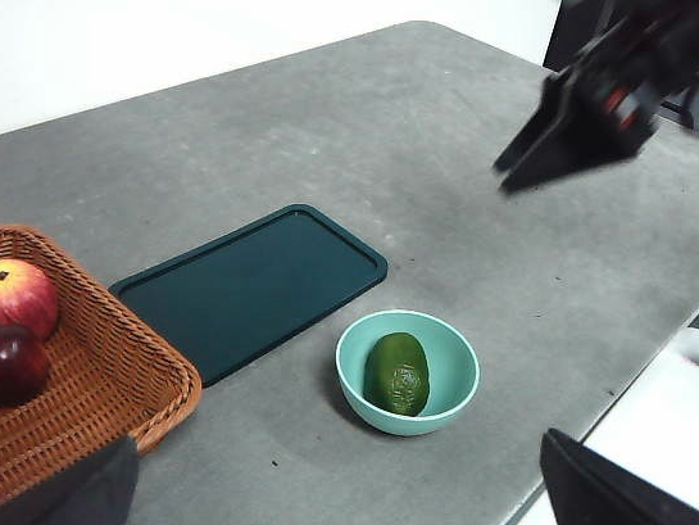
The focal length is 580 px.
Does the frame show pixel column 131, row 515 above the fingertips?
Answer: No.
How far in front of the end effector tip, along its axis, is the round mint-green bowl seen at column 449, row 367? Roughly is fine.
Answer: It's 36 centimetres.
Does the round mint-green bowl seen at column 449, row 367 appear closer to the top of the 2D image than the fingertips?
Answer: Yes.
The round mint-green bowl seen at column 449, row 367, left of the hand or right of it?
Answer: Confirmed: right.
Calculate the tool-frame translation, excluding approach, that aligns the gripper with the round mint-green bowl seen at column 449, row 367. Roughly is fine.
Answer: It's 9 centimetres right and 16 centimetres down.
